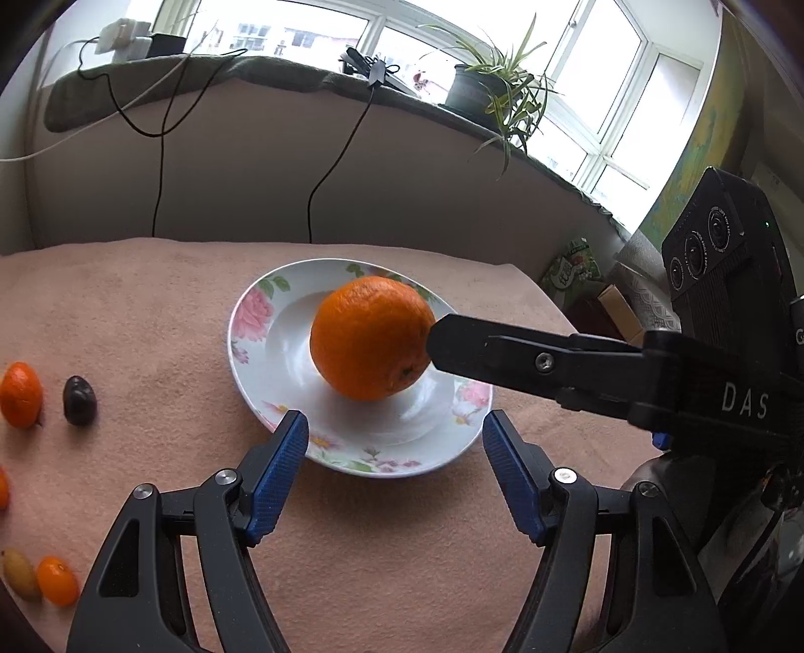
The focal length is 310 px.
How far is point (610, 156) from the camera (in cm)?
140.9
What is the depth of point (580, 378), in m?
0.06
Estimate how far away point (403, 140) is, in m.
0.39
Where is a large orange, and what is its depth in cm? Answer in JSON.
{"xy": [370, 332], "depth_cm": 13.9}
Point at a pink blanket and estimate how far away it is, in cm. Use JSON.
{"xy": [422, 563], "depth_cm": 12.7}
